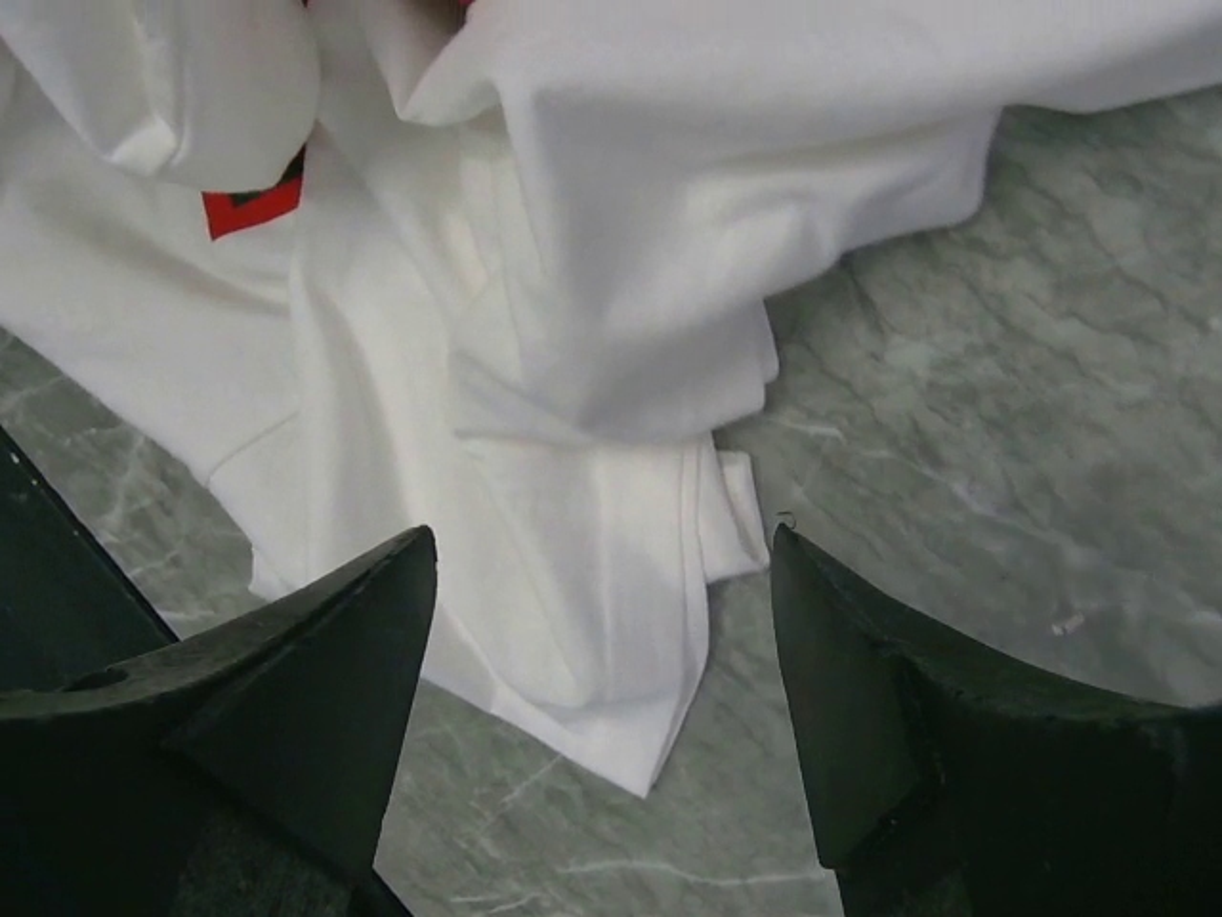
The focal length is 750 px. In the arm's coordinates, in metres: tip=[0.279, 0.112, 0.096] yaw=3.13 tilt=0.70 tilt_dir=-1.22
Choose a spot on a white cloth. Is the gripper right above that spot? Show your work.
White cloth: pixel (493, 339)
Spot straight below the gripper: (684, 462)
Error right in the picture ≈ -0.034 m
Error up in the picture ≈ 0.039 m
Picture right, in the arm's axes = (cos(yaw), sin(yaw)) = (cos(3.13), sin(3.13)) = (-1.000, 0.012)
Picture up, in the arm's axes = (-sin(yaw), cos(yaw)) = (-0.012, -1.000)
Move = error right · picture right + error up · picture up = -0.034 · (-1.000, 0.012) + 0.039 · (-0.012, -1.000) = (0.034, -0.039) m
New position = tip + move = (0.279, 0.112) + (0.034, -0.039) = (0.313, 0.073) m
Length of the move = √(0.034² + (-0.039)²) = 0.052 m
Lined up (within 0.02 m)? 0.052 ≥ 0.02, so no
